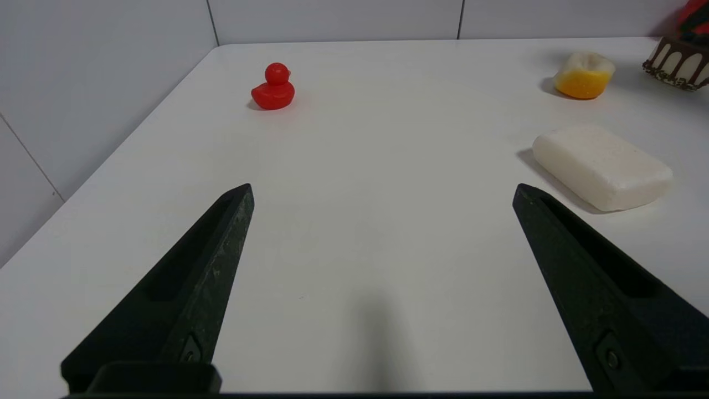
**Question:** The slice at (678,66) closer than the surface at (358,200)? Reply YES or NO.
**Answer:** NO

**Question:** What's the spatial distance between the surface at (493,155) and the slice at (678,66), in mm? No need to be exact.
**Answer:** About 313 millimeters

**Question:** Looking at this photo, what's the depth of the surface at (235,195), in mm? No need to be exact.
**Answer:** About 121 millimeters

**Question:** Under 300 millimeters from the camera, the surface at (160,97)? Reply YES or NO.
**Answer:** NO

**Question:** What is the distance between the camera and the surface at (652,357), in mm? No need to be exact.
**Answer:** About 72 millimeters

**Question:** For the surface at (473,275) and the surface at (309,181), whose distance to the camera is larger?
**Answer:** The surface at (309,181)

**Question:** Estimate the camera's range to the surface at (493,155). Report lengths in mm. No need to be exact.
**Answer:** About 355 millimeters

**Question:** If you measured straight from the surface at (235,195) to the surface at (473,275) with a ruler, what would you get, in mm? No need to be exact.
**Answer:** About 186 millimeters

